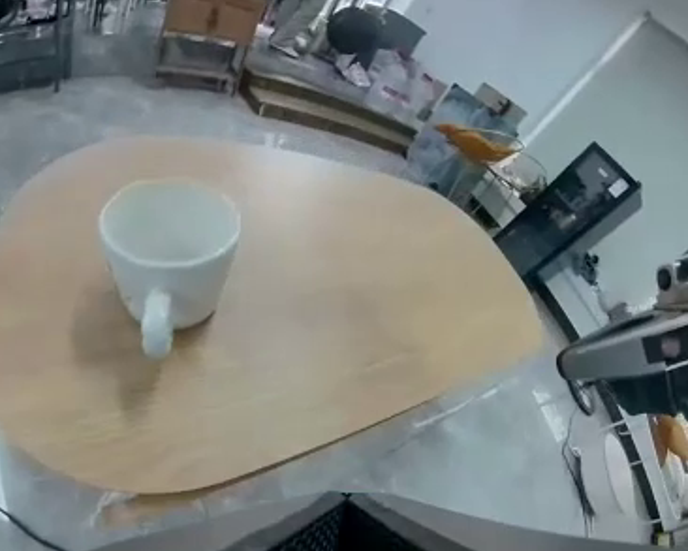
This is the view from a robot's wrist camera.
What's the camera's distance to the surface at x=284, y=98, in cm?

223.7 cm

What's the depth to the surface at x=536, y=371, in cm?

144.0 cm

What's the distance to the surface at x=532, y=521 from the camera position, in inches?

28.3 in

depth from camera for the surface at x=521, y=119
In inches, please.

100.0 in

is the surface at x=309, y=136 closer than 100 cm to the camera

no

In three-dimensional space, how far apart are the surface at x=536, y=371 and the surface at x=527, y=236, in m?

0.926 m

